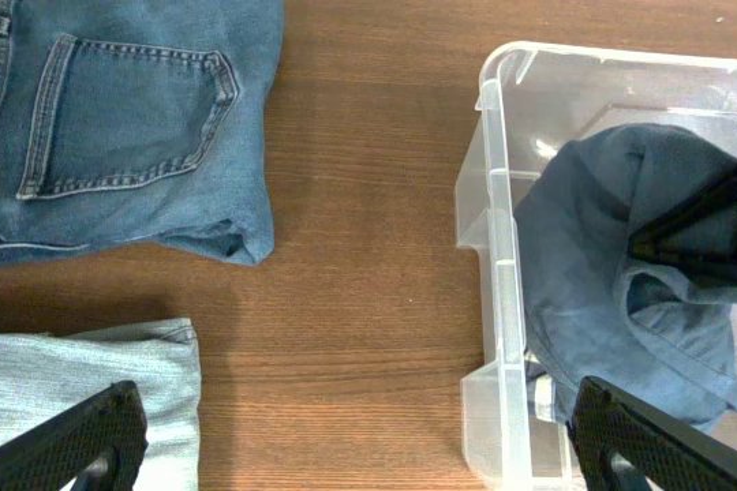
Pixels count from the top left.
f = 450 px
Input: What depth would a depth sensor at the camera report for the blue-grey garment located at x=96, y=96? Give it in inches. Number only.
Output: 13.4
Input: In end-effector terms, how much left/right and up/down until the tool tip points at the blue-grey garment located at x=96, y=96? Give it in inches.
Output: 8.2 to the left; 1.0 up
